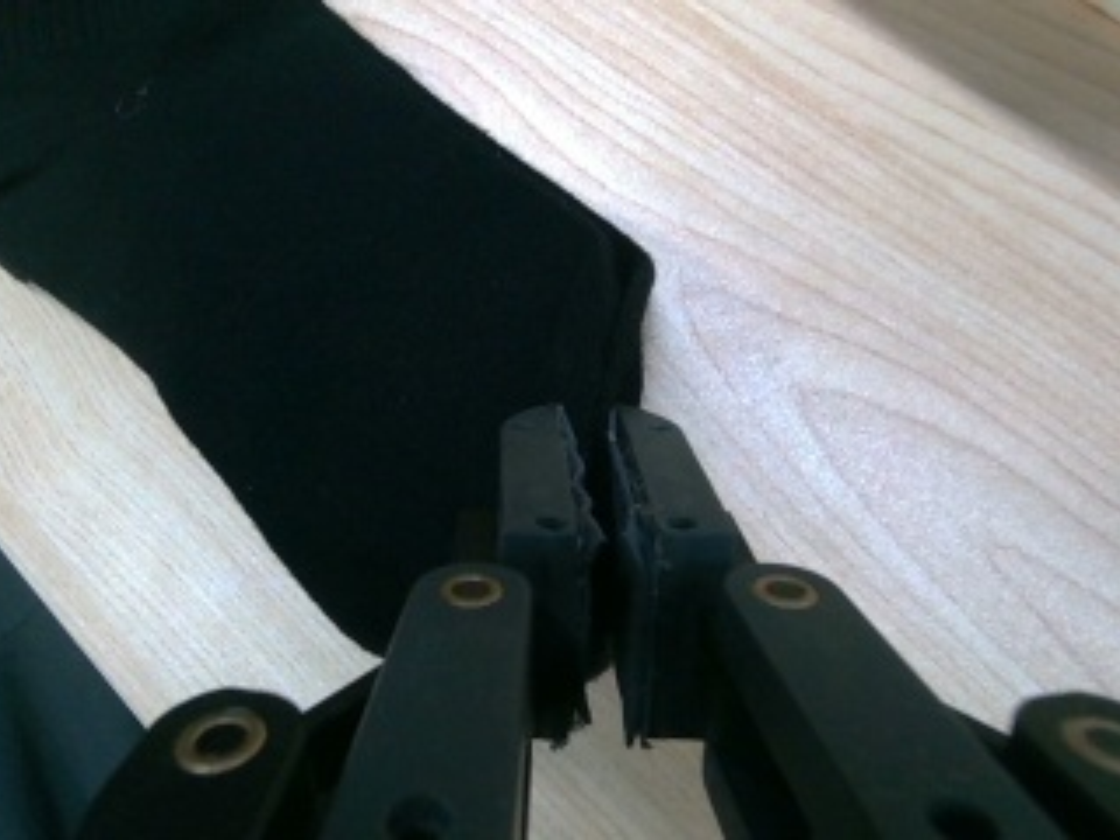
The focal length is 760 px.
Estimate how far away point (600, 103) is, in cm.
15.0
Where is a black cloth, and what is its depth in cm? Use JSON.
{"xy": [358, 288], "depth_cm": 14.7}
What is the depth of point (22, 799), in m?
0.205
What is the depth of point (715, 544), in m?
0.073
